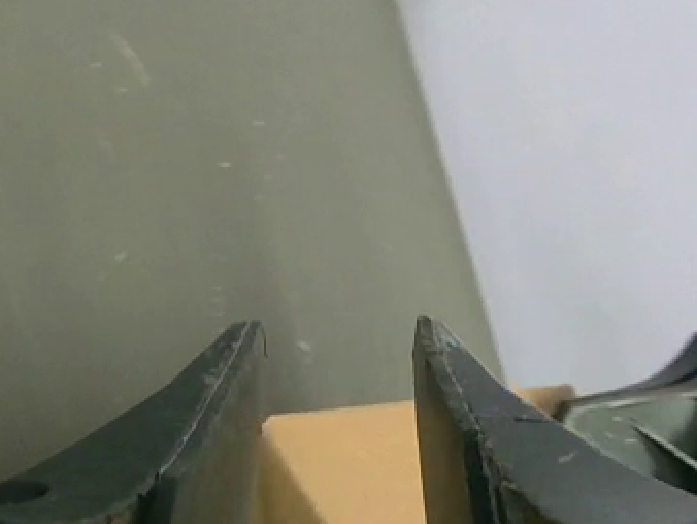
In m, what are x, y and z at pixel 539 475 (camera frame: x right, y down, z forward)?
(0.018, 0.021, 0.079)

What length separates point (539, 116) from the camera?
86.3 cm

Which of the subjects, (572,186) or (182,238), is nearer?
(182,238)

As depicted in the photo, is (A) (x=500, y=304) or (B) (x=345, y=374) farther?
(A) (x=500, y=304)

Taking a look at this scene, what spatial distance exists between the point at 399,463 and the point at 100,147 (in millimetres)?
283

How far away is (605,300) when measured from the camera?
0.824m

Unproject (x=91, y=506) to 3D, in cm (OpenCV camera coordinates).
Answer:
(-2.1, 2.0, 6.7)

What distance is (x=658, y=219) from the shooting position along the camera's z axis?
31.39 inches

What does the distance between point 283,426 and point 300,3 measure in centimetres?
54.4

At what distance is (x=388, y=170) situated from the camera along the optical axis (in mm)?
738

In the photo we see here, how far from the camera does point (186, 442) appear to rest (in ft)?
0.293

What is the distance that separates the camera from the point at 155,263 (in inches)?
17.89

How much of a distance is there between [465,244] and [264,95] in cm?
31.4

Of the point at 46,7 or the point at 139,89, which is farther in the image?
the point at 139,89

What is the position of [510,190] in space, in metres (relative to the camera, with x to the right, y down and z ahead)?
(0.175, -0.078, 0.879)

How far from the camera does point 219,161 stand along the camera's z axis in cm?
53.2

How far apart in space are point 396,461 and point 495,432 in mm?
154

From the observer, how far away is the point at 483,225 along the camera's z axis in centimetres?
88.4

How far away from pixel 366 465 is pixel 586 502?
0.165 metres

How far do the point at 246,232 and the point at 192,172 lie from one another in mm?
55

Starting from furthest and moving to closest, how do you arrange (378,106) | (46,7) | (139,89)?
(378,106), (139,89), (46,7)

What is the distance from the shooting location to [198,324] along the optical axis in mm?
469

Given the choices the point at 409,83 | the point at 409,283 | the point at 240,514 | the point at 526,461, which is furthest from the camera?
the point at 409,83
